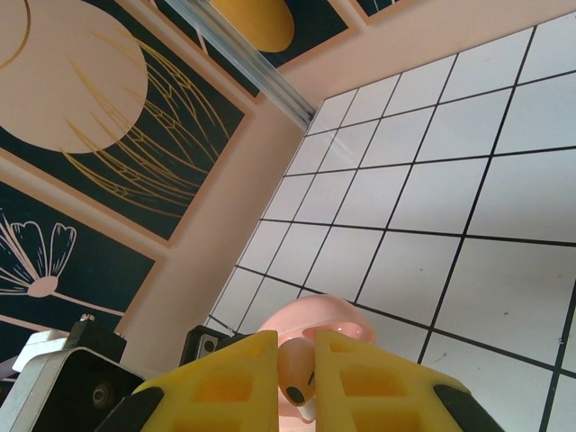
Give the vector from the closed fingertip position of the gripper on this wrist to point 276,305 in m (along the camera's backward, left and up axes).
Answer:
(-0.424, 0.018, -0.090)

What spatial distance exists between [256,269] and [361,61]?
1.340 ft

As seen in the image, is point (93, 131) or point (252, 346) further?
point (93, 131)

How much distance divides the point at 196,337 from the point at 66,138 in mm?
529

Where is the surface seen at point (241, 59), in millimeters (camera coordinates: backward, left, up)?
(-725, 94, 327)

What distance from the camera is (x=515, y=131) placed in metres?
0.38

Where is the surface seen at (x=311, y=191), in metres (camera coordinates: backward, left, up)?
(-0.610, -0.041, 0.049)

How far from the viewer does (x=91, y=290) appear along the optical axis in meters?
0.60

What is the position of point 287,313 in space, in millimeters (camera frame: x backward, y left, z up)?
(-119, 0, -31)

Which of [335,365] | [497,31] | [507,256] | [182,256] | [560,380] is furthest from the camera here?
[182,256]

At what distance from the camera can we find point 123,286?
0.63 metres

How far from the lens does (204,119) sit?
0.70 meters

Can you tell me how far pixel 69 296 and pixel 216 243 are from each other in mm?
269

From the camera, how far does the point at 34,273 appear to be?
0.55 metres

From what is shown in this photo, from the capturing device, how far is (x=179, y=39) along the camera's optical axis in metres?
0.67

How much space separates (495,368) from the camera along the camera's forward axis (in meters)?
0.28

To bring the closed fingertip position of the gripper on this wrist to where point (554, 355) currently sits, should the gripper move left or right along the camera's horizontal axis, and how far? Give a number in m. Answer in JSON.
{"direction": "right", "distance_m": 0.192}

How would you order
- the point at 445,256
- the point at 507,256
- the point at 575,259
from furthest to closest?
the point at 445,256 → the point at 507,256 → the point at 575,259

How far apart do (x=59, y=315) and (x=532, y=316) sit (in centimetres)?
64.4

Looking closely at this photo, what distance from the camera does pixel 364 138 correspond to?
579 mm

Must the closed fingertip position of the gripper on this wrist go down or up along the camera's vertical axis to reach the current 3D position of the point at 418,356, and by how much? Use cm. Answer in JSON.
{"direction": "down", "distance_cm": 9.2}

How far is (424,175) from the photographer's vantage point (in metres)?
0.44

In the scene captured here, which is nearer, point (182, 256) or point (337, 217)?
point (337, 217)

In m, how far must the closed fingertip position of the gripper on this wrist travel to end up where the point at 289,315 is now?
0.03

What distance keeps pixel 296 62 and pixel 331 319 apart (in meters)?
0.69

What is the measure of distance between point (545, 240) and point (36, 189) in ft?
2.19

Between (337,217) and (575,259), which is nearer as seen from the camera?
(575,259)
